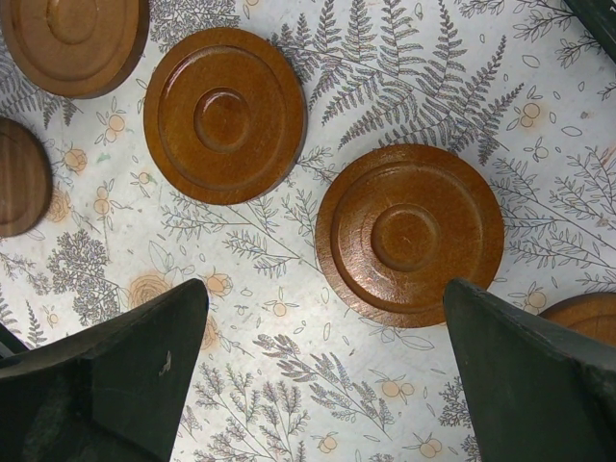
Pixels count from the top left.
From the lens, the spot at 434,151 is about 23.4 centimeters away.
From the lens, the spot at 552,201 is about 23.0 centimeters away.
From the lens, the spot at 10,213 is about 32.4 centimeters away.
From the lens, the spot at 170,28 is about 27.9 centimeters away.
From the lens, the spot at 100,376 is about 8.1 centimeters away.
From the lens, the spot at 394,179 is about 24.3 centimeters away.
